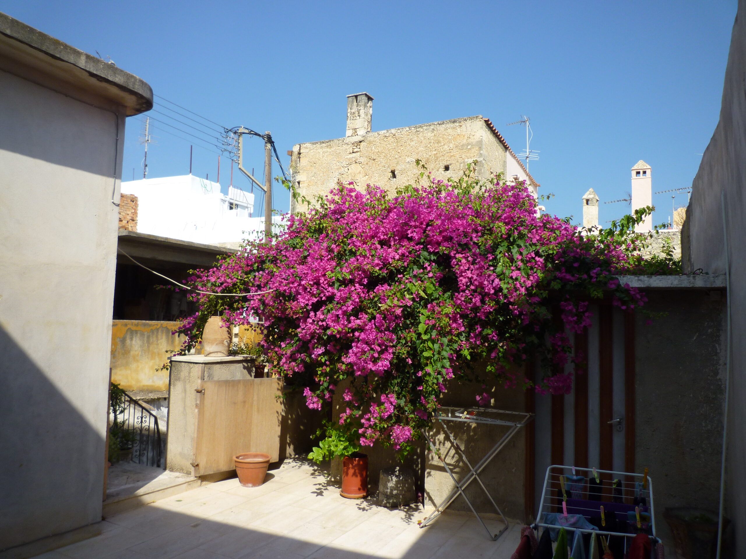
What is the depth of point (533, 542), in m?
2.315
